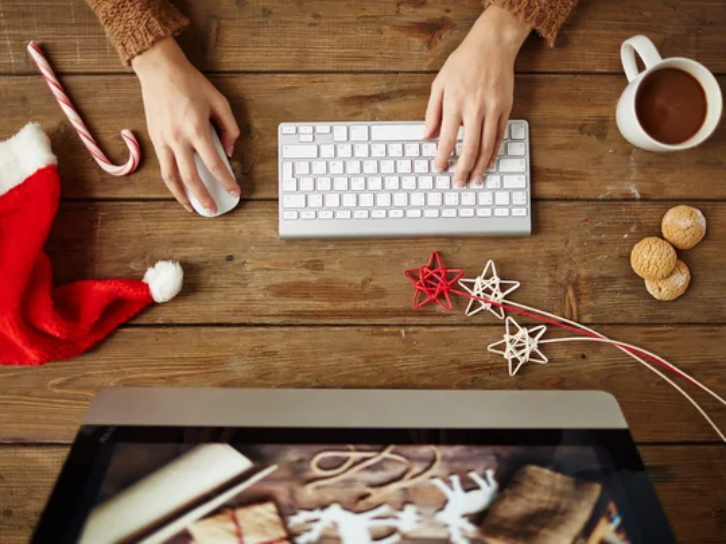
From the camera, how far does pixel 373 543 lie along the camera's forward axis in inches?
19.0

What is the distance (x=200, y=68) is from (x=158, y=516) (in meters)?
0.53

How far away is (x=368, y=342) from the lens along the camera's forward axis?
74 cm

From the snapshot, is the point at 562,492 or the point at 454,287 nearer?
the point at 562,492

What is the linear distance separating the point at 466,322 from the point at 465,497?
0.90 ft

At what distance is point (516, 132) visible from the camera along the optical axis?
0.74m

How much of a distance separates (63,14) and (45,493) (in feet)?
1.93

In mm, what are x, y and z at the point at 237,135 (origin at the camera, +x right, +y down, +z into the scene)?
(-153, -167, 736)

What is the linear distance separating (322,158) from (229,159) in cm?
12

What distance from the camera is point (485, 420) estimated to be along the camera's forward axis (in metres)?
0.53

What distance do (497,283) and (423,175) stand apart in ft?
0.52

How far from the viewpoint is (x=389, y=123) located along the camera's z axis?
0.73 m

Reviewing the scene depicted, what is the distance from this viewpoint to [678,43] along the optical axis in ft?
2.53

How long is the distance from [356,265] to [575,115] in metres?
0.34

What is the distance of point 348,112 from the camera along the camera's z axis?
76cm

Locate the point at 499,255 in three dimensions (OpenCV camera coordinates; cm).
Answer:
(17, -2, 75)

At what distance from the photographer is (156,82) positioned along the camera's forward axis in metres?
0.71

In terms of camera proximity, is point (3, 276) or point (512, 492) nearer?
point (512, 492)

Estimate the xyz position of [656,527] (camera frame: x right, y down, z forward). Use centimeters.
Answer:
(24, 21, 49)

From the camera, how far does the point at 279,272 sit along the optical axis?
2.44ft

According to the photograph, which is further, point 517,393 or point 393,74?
point 393,74
